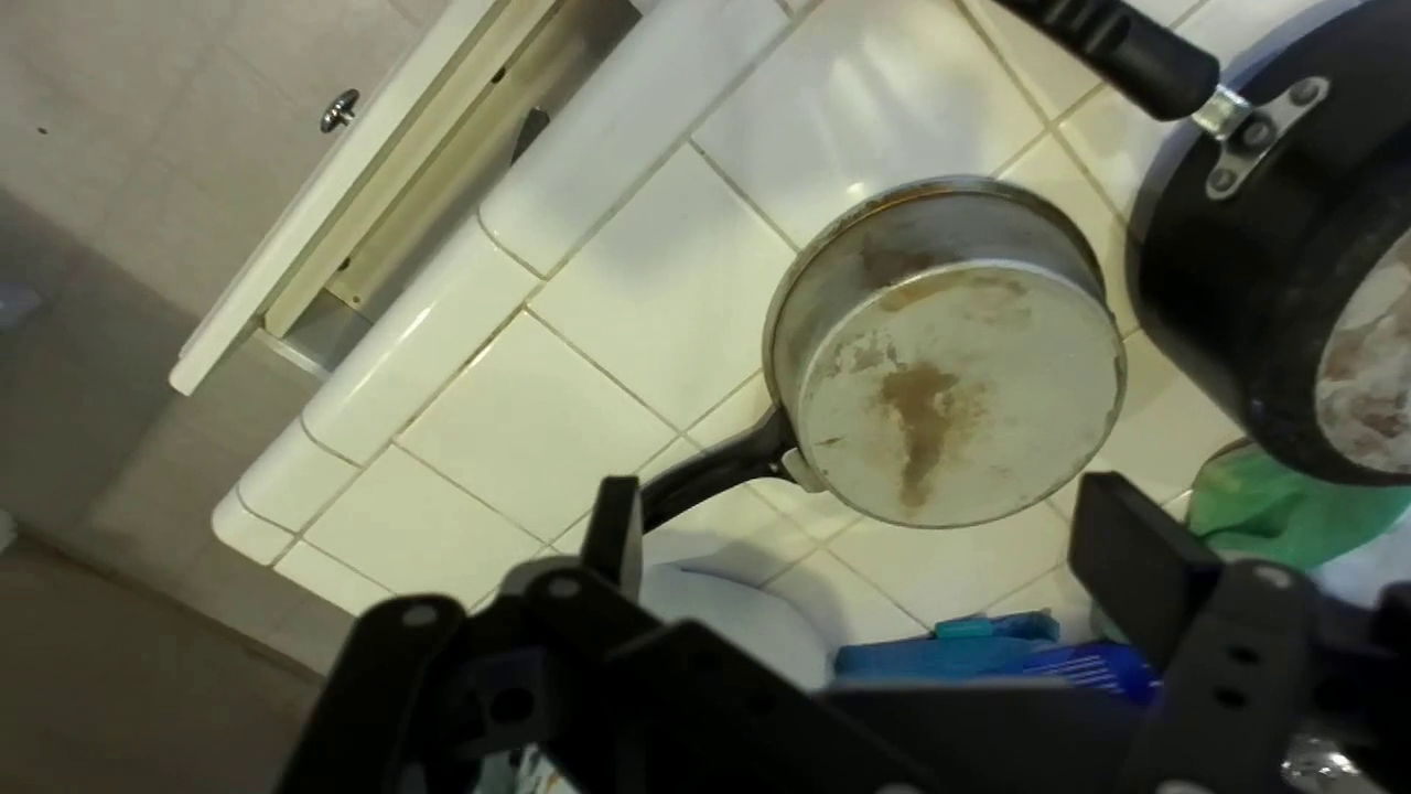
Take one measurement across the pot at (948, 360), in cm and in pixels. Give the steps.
Real span ≈ 14.8 cm
Edges: (882, 195), (884, 521)
Span in pixels = √((884 - 882)² + (521 - 195)²) = 326 px
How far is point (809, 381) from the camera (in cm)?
33.4
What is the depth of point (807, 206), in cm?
35.5
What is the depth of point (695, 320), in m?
0.387
